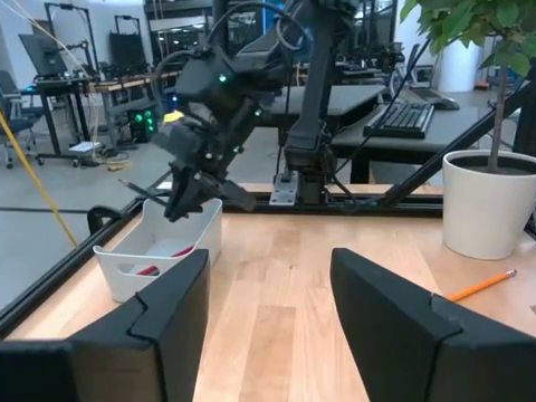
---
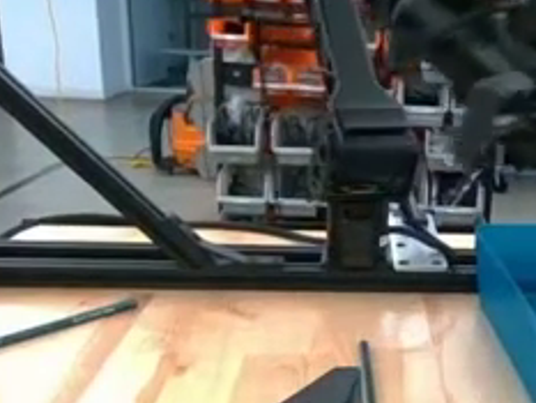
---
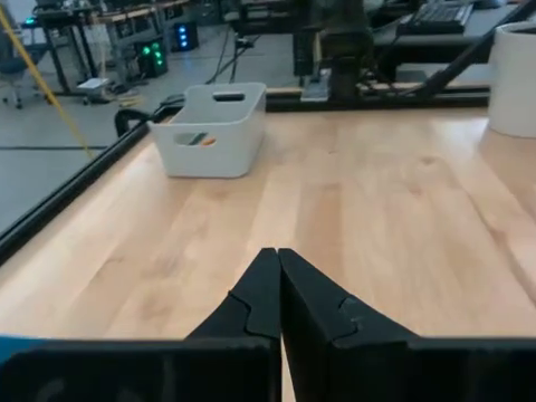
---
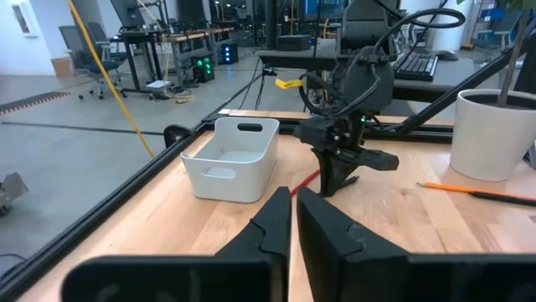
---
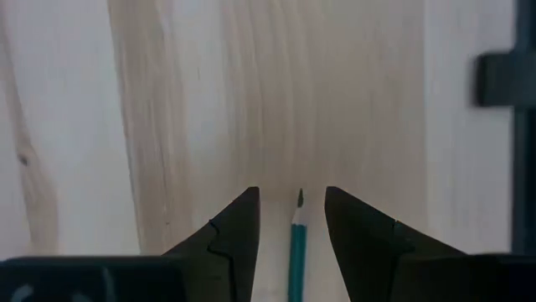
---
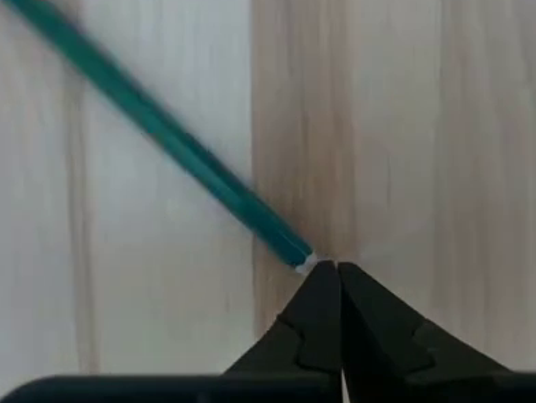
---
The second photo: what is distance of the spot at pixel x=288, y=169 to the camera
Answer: approximately 2.352 metres
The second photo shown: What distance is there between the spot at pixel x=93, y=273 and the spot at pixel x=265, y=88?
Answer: approximately 1.629 metres
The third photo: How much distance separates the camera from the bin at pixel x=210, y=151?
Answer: approximately 0.467 metres
